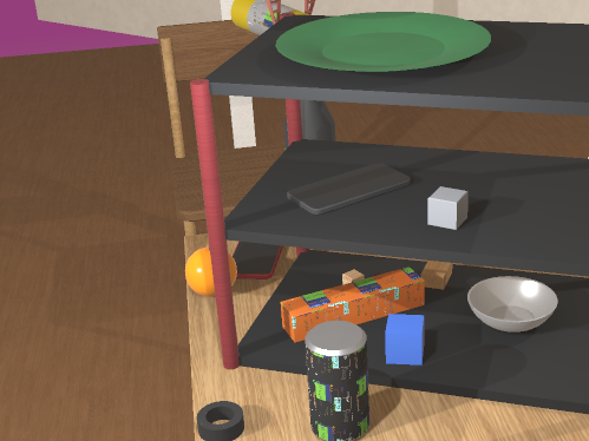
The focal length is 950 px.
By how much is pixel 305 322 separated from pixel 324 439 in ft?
0.62

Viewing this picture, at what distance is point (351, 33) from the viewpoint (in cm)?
114.7

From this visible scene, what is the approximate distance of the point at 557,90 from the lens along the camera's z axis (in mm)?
938

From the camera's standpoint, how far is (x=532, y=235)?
3.418ft

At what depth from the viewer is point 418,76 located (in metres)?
1.00

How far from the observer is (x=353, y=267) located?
1365mm

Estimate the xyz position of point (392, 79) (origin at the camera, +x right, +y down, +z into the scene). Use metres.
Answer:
(0.103, -0.148, 0.998)

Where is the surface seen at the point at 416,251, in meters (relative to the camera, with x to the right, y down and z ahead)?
(0.133, 0.034, 1.035)

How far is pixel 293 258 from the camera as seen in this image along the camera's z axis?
4.686ft

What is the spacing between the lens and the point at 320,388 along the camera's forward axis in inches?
39.84

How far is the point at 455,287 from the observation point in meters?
1.30

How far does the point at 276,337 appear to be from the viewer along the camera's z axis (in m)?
1.21

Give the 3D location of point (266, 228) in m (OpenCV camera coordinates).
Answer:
(-0.032, 0.009, 1.100)
